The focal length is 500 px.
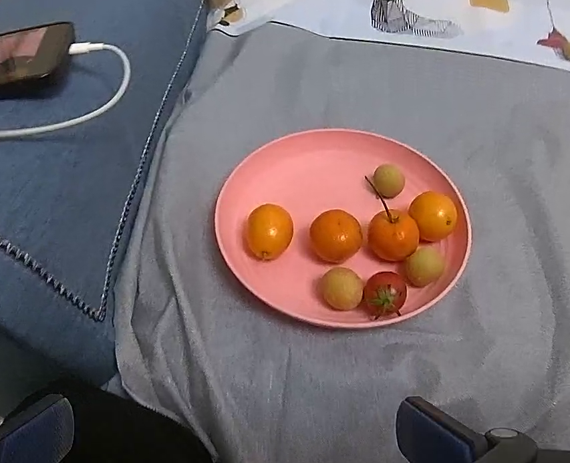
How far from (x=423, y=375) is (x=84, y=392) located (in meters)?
0.227

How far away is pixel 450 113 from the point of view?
50.4cm

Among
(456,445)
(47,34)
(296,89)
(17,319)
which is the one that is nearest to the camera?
(456,445)

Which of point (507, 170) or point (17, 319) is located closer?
point (17, 319)

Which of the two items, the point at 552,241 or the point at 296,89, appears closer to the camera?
the point at 552,241

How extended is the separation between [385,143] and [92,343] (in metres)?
0.296

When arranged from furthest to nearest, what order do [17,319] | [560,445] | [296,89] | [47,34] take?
[296,89], [47,34], [560,445], [17,319]

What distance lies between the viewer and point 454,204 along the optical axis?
1.258 feet

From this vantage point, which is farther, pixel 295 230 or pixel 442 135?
pixel 442 135

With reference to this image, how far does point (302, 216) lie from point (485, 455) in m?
0.324

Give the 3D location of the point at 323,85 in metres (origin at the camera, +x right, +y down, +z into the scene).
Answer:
(0.043, -0.161, 0.530)

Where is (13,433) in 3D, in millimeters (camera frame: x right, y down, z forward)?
(-62, 45, 94)

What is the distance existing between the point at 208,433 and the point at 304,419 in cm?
6.4

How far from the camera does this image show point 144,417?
0.973 feet

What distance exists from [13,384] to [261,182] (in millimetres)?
256

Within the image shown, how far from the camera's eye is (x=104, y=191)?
33.7cm

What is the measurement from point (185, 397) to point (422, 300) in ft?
0.591

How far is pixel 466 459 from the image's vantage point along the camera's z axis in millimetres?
97

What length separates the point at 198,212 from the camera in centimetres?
39.3

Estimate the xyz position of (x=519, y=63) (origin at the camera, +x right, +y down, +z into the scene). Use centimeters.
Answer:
(30.5, -22.1, 56.8)

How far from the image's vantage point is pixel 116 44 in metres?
0.379

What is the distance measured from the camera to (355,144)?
0.444 m

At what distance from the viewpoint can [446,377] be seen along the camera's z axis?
31.8 centimetres
